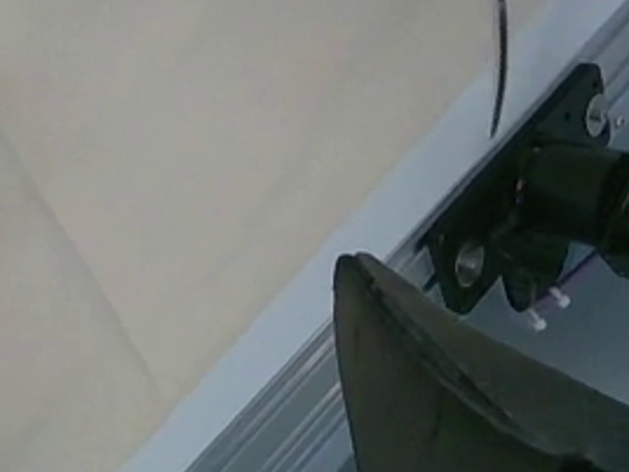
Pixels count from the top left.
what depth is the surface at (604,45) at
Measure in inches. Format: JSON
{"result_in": 26.5}
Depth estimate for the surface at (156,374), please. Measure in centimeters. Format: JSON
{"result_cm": 41.9}
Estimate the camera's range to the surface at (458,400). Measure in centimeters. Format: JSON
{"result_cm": 9.1}
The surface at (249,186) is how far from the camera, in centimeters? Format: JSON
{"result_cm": 43.7}
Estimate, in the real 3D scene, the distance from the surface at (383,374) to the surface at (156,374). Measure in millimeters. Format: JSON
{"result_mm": 314}
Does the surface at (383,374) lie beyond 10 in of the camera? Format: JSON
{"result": false}
